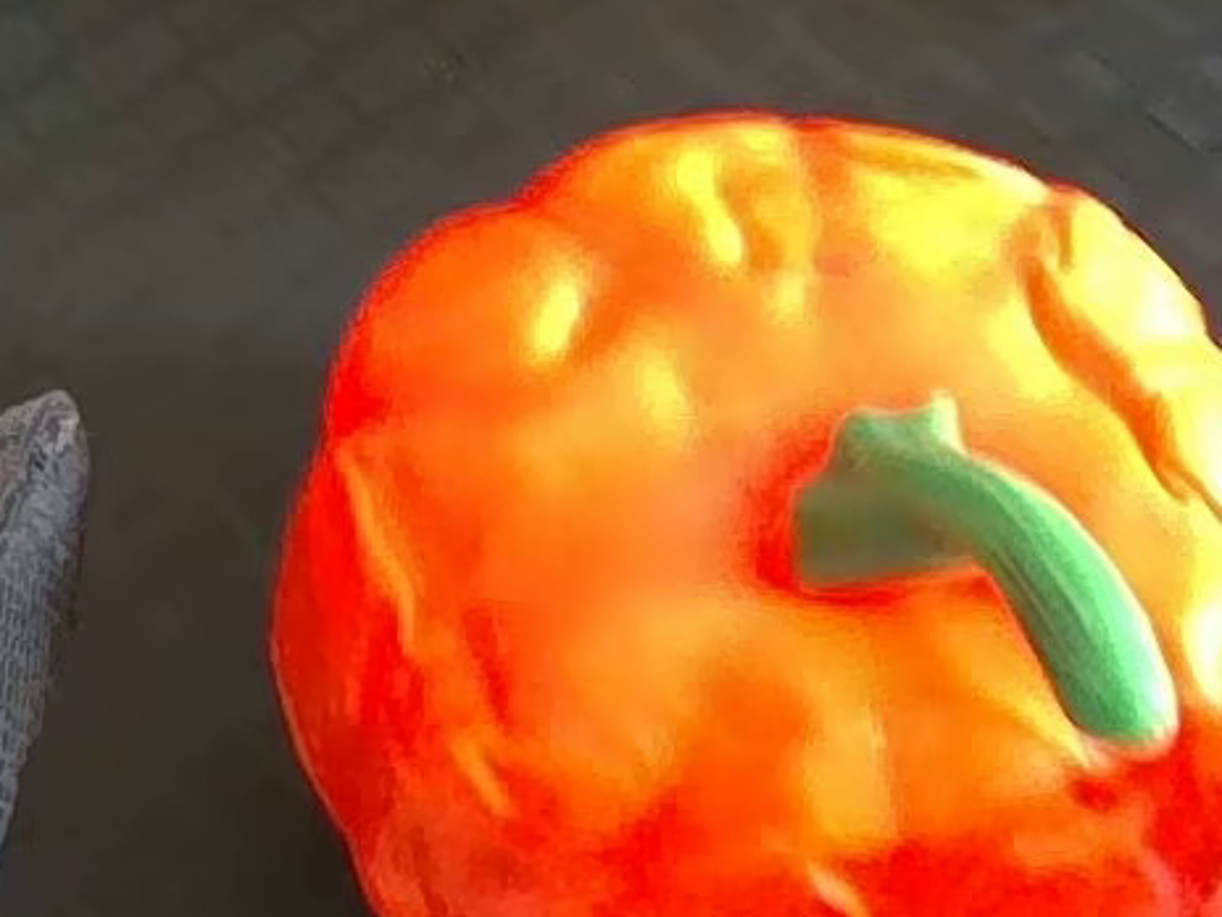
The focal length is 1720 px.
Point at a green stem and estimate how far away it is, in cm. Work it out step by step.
Location: (902, 509)
Edge pixels: (825, 466), (1155, 637)
Size in pixels = √((1155 − 825)² + (637 − 466)²) = 372 px
Actual size ≈ 2.2 cm
Depth = focal length × actual size / size in pixels = 1720 × 2.2 / 372 = 10.2 cm
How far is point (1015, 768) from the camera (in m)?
0.105
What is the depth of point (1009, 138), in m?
0.189
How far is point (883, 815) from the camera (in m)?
0.105
